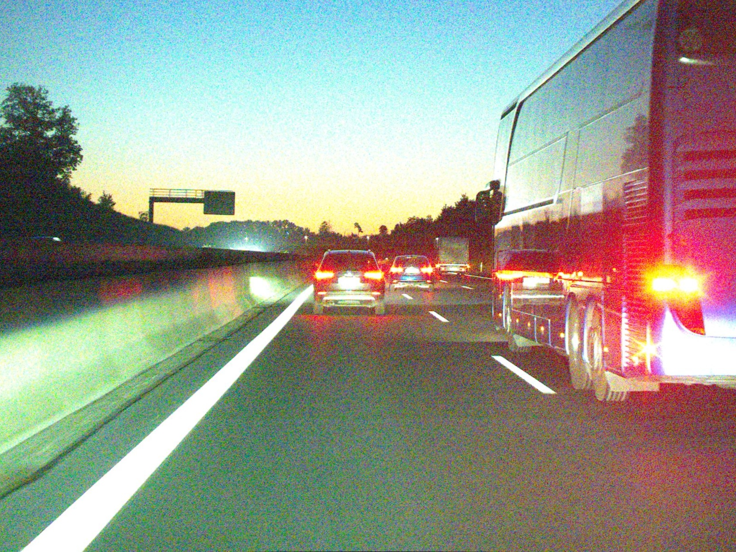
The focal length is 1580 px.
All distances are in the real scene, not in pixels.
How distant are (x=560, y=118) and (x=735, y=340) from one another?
27.5 ft

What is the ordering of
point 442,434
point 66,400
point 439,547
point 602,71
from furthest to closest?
point 602,71
point 66,400
point 442,434
point 439,547

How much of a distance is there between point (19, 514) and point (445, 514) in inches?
94.5

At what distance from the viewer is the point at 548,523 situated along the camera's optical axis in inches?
350

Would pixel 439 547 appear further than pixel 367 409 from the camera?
No

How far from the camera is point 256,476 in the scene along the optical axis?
414 inches

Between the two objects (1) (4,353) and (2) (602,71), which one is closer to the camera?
(1) (4,353)

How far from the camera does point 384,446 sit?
1211cm

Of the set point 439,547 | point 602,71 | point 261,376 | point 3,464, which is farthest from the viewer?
point 261,376

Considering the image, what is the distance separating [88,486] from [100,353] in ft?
22.1

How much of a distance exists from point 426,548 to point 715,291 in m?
4.49

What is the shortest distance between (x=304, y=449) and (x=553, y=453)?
192cm

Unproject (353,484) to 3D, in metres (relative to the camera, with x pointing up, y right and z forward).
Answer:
(-1.34, -0.09, 10.26)

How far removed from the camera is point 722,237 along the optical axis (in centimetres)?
1183

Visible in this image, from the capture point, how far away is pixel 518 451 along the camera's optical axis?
39.2ft

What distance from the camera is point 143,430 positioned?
13115 millimetres

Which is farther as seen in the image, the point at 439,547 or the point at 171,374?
the point at 171,374

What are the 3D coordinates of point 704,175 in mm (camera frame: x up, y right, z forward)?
(744, 2523, 11822)

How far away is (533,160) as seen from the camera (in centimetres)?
2276

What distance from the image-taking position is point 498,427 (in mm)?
13490

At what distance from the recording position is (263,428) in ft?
43.3

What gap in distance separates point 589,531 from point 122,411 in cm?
707

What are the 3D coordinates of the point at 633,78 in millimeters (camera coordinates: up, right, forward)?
(1839, 2494, 14819)
